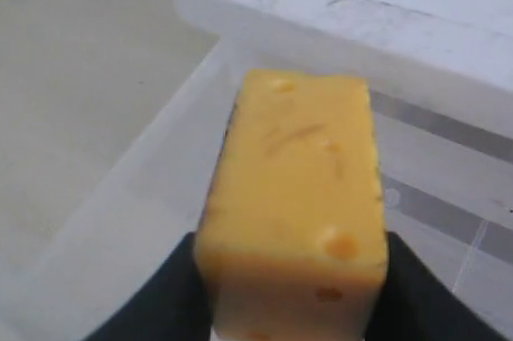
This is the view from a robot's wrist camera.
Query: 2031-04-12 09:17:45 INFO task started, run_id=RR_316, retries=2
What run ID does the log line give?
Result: RR_316
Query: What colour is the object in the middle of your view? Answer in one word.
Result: Yellow
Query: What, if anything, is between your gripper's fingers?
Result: A sponge-like block
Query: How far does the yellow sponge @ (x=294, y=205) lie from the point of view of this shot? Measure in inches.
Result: 3.9 in
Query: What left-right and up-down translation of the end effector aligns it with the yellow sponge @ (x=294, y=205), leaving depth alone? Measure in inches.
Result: right by 0.0 in / up by 0.9 in
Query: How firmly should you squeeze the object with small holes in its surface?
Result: Gently, as it looks soft
